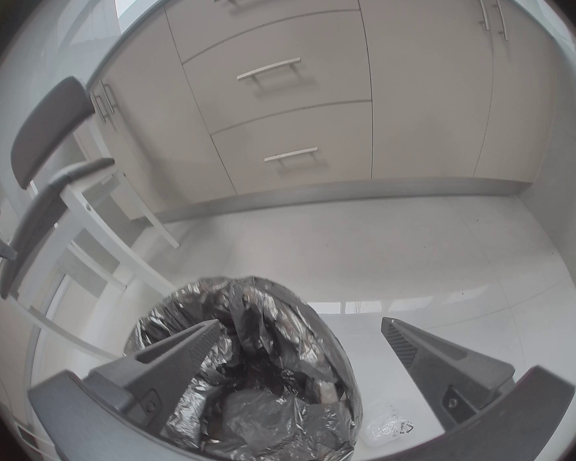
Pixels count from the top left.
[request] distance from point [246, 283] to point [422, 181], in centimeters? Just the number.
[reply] 65
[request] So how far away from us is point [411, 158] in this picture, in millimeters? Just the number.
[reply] 403
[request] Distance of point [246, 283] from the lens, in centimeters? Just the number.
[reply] 16
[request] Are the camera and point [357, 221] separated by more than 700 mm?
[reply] No.
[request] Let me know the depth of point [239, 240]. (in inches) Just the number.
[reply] 24
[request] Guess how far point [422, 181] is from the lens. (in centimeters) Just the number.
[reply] 49
